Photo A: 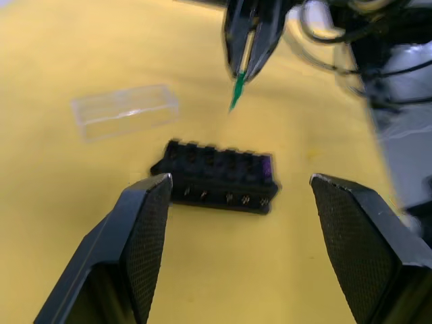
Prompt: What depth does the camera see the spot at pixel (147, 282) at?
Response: The camera is 2.7 inches from the spot at pixel (147, 282).

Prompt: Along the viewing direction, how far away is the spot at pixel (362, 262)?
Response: I'd say 2.6 inches.

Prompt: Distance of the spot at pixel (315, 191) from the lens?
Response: Looks like 3.9 inches.

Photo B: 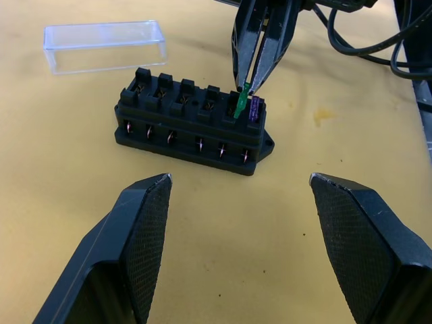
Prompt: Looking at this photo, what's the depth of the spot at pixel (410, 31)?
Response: I'd estimate 8.7 inches.

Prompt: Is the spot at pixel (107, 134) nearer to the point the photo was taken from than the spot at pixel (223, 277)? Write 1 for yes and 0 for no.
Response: 0

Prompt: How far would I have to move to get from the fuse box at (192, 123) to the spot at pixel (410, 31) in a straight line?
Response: Roughly 8.1 inches in a straight line.

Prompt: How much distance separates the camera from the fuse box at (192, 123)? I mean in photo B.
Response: Close to 6.4 inches.

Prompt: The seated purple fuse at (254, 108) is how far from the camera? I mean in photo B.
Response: Roughly 6.3 inches from the viewpoint.

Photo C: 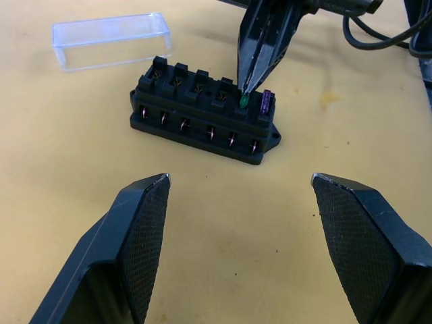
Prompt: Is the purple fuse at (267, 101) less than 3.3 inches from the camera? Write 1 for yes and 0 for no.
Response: 0

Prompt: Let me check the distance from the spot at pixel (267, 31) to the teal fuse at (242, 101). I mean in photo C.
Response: The distance is about 1.8 inches.

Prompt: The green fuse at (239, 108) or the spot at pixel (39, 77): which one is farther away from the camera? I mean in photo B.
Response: That would be the spot at pixel (39, 77).

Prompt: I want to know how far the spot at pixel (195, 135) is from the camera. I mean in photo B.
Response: Depth: 6.5 inches.

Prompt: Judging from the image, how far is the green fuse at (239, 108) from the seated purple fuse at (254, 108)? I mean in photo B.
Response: Looks like 0.4 inches.

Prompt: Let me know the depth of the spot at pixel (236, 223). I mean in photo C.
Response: 6.1 inches.

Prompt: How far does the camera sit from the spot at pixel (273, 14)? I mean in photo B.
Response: The depth is 5.9 inches.

